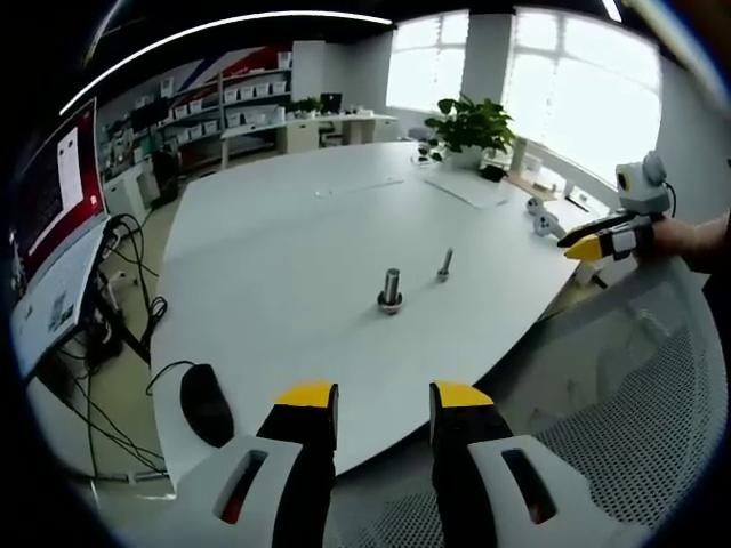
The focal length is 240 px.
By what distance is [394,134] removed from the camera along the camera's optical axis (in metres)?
3.370

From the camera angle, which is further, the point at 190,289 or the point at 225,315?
the point at 190,289

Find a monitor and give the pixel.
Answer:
(57, 188)

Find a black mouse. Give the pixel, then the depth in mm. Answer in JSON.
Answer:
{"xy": [206, 405], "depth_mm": 197}

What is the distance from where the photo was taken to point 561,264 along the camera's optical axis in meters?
0.488

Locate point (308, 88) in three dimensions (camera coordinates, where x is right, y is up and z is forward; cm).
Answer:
(-164.9, 436.5, 416.4)

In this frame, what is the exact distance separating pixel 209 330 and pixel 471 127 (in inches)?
43.53

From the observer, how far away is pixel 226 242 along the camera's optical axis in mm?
457

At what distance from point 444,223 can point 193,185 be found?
101.8 centimetres

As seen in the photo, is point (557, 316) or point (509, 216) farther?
point (509, 216)

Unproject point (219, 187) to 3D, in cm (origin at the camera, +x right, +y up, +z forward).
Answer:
(-59.4, 33.1, 70.9)

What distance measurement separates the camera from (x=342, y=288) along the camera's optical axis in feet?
1.250

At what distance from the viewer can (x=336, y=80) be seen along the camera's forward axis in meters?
4.269

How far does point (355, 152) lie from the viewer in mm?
1042

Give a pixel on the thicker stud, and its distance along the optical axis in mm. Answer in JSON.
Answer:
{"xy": [391, 288], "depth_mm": 322}

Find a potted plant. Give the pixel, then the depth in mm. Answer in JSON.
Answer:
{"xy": [471, 125], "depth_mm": 833}

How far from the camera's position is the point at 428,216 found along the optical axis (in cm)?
58.6

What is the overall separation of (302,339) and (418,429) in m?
0.187

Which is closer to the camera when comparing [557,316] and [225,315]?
[225,315]

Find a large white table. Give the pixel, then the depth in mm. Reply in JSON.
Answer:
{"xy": [297, 227], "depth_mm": 507}

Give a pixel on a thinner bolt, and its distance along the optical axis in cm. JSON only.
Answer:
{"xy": [444, 270], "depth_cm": 39.9}

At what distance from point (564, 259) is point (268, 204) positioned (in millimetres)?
814

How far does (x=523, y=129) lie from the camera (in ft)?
6.870
